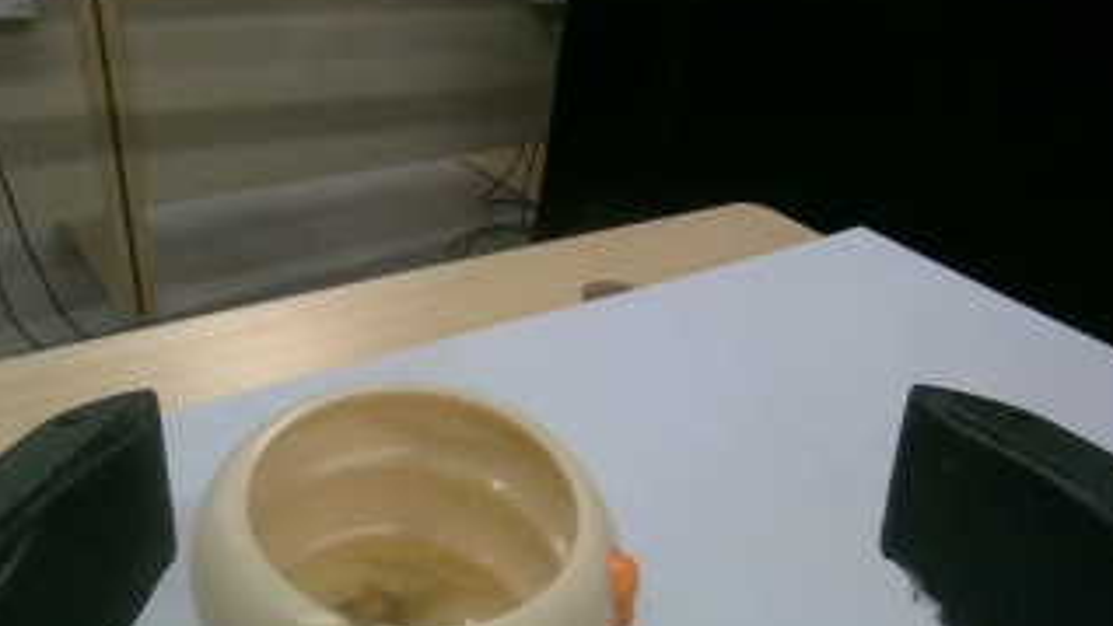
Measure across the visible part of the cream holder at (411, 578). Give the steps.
Physical span ≈ 9.9 cm
Edge pixels: (194, 585), (635, 585)
Apparent span = 635 - 194 = 441 px
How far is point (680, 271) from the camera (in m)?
0.56
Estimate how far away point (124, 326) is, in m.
1.53
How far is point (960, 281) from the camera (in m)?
0.55
